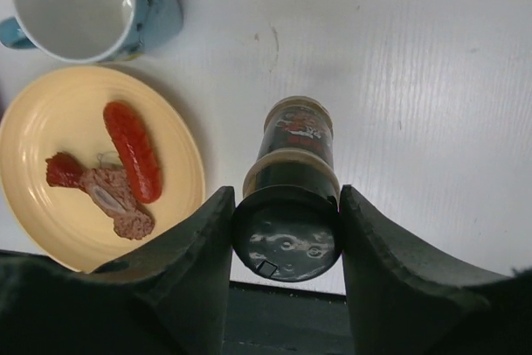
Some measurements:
[request] If you stood in front of the camera looking at it, would the yellow plate seen at column 53, row 122 be on your right? Return JSON.
[reply] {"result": "yes"}
[request] If arms enter from the left and right edges of the photo and the nearer arm always does the grasp, should the right arm take the red sausage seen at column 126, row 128? Return JSON.
[reply] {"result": "no"}
[request] Which half of the picture (left or right) would you mask so that the part of the yellow plate seen at column 53, row 122 stays visible? Return JSON.
[reply] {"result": "right"}
